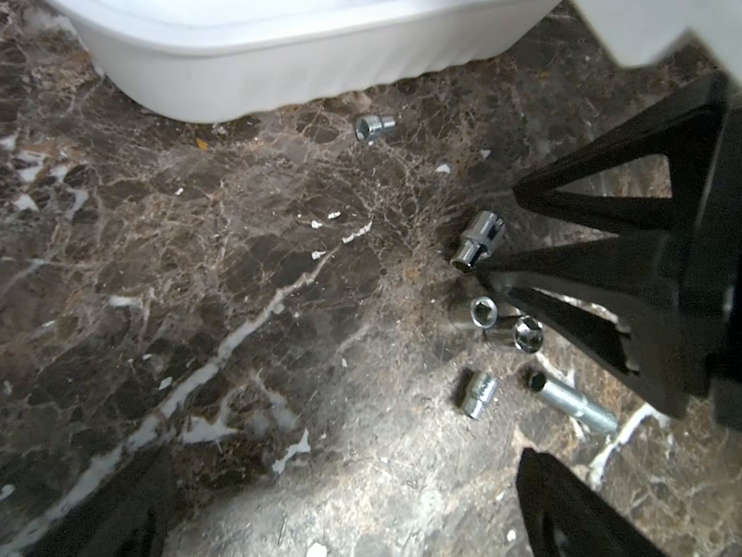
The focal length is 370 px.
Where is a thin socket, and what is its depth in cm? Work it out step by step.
Location: (555, 394)
Edges: (529, 377), (618, 428)
Size in the image = √((618 - 529)² + (428 - 377)²) = 103 px
True size ≈ 5.0 cm
Distance from the camera = focal length × true size / size in the image = 370 × 5.0 / 103 = 18.0 cm
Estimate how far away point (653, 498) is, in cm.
18.9
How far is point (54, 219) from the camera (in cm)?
13.7
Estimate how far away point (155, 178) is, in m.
0.150
